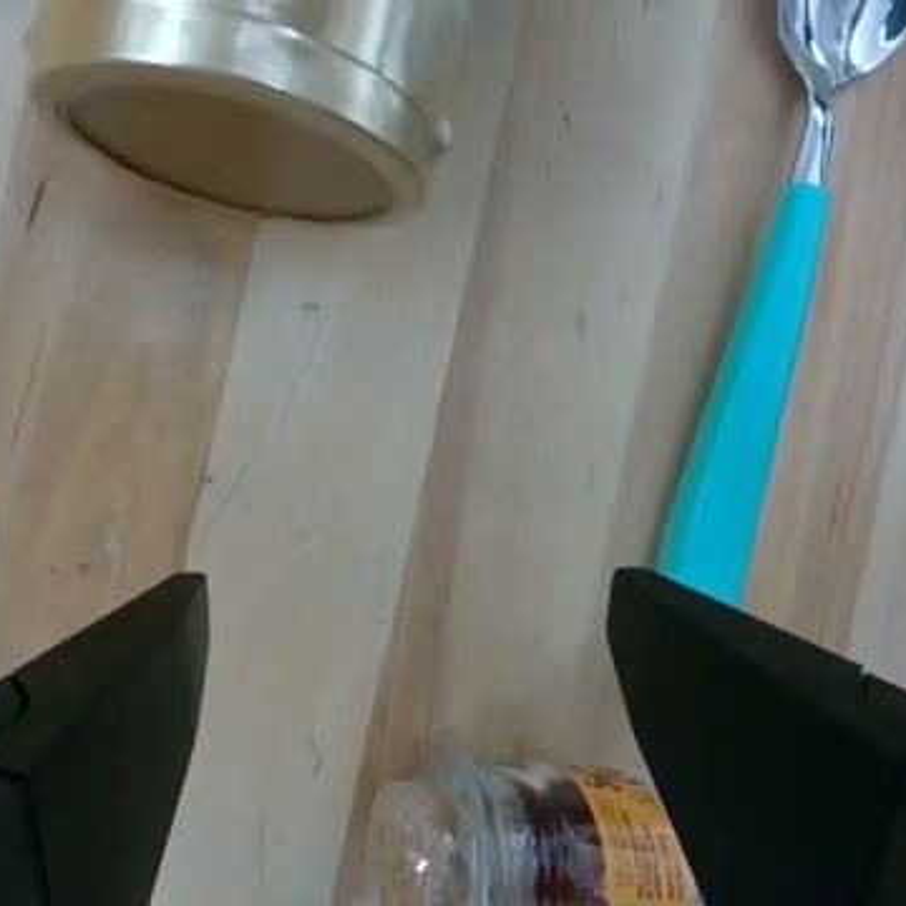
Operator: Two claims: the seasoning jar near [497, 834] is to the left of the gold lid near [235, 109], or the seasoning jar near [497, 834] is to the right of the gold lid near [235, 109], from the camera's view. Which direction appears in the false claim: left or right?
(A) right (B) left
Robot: (B) left
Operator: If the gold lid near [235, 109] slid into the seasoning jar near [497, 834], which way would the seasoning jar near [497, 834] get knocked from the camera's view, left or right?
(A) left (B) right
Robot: (B) right
